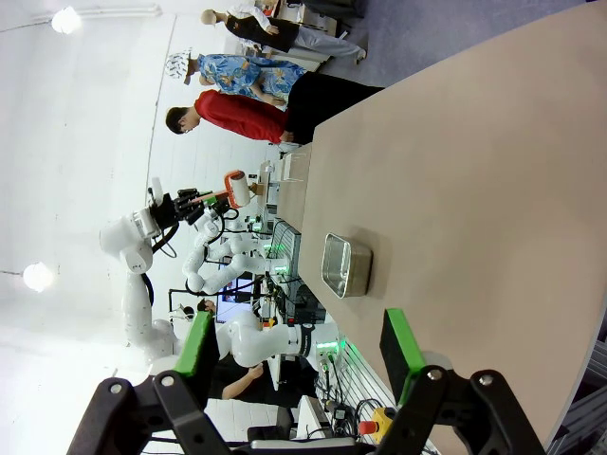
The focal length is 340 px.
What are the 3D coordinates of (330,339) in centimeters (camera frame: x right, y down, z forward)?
(8.9, 39.5, 121.6)

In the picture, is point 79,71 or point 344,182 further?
point 79,71

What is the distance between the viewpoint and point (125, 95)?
12.018ft

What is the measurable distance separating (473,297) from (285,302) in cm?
199.5

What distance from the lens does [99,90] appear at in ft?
11.667

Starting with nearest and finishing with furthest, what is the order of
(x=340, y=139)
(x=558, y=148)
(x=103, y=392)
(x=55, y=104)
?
(x=103, y=392) → (x=558, y=148) → (x=340, y=139) → (x=55, y=104)

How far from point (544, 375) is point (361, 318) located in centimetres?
48.8

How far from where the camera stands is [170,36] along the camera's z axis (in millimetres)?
3714

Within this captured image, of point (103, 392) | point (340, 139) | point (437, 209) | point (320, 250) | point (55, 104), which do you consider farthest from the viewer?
point (55, 104)

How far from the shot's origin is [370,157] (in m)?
0.785

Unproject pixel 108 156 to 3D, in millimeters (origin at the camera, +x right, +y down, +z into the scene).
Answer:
(-2464, -941, 3711)

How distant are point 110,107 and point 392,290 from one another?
4.330 m

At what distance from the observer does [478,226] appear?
1.375 ft

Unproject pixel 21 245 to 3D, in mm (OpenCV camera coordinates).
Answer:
(-3857, 185, 3483)

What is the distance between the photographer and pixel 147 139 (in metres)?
3.814

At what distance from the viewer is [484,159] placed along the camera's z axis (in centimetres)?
41.5

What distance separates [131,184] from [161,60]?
64.59 inches

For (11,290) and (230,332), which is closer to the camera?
(230,332)

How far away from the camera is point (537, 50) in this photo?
1.008ft

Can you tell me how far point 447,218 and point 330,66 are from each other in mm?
4468

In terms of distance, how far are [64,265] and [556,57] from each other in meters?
4.872

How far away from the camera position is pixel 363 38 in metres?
3.206
